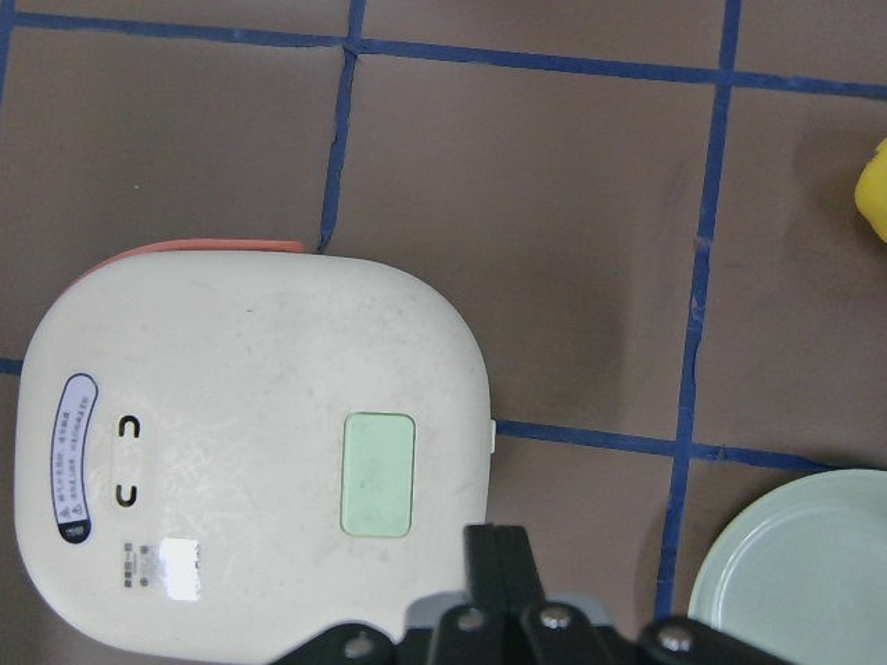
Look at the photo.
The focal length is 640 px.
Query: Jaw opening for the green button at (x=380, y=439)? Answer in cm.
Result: 2.5cm
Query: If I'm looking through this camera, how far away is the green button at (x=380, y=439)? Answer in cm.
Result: 23.3cm
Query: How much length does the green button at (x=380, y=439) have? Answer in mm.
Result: 44mm
